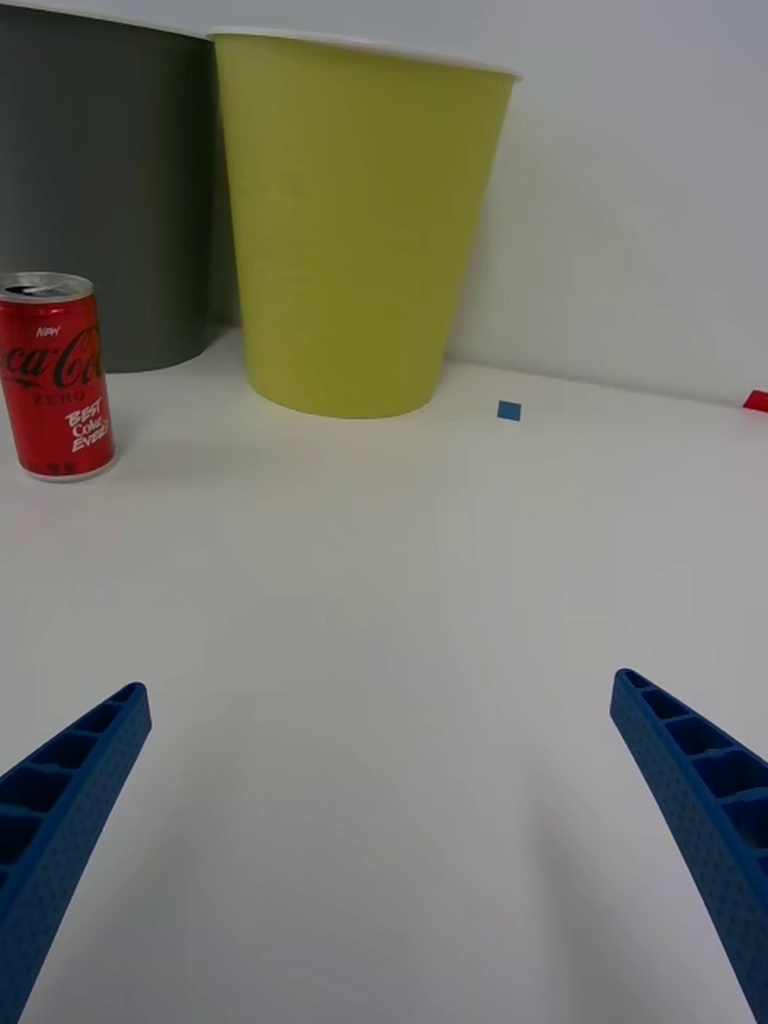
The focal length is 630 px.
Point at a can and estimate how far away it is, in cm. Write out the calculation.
Location: (55, 378)
Edges: (40, 272), (65, 479)
Apparent size = √((65 − 40)² + (479 − 272)²) = 209 px
True size ≈ 11.2 cm
Depth = focal length × true size ÷ apparent size = 630 × 11.2 ÷ 209 = 33.8 cm
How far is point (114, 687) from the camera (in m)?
0.24
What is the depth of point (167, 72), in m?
0.40
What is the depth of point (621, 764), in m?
0.23
